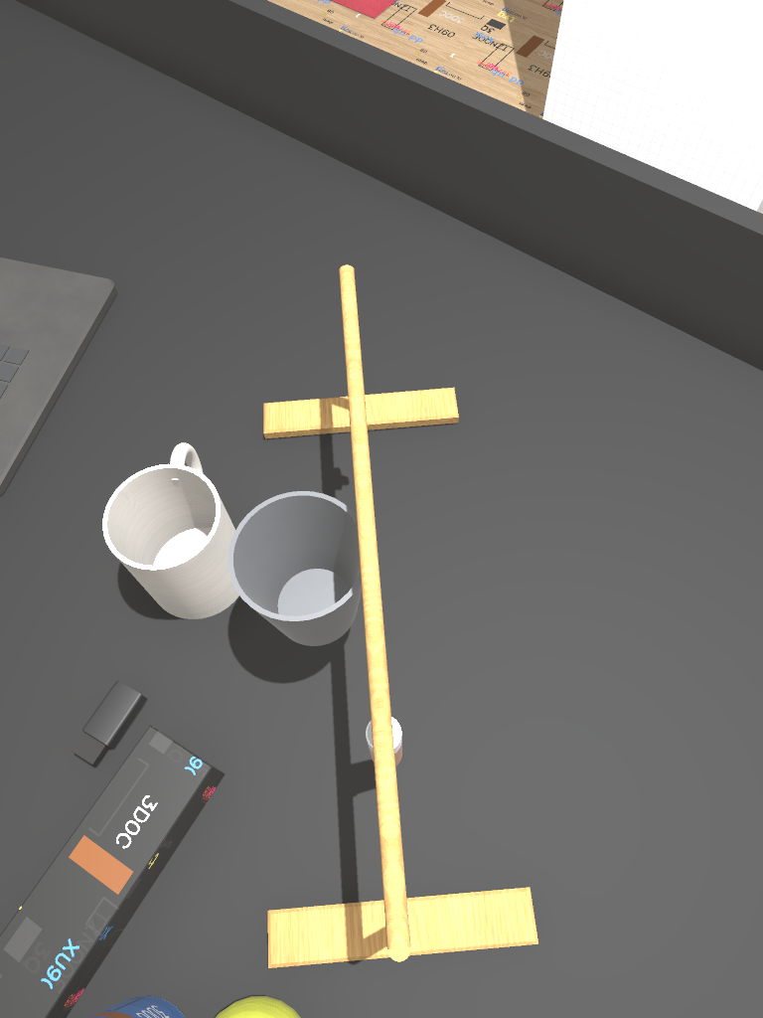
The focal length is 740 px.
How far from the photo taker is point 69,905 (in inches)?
16.89

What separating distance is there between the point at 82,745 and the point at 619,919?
0.359 m

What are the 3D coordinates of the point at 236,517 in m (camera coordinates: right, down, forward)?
(-0.114, 0.007, 0.580)

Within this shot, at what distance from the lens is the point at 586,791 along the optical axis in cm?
48.2

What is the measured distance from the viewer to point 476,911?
17.44 inches

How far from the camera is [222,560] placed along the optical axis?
19.47 inches

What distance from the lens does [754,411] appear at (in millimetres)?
610

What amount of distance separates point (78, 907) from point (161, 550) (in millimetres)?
242

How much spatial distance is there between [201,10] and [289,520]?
575mm

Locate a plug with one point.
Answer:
[109,722]

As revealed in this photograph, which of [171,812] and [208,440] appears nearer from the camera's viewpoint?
[171,812]

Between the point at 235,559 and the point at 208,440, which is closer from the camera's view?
the point at 235,559

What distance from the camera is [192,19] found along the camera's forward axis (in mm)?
741

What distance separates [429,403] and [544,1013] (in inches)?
16.71

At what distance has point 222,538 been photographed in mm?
483

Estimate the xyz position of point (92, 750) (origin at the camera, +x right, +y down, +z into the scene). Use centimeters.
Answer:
(-19.2, 16.1, 49.2)

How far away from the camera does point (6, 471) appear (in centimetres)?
59.3

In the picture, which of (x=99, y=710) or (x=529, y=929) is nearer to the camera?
(x=529, y=929)
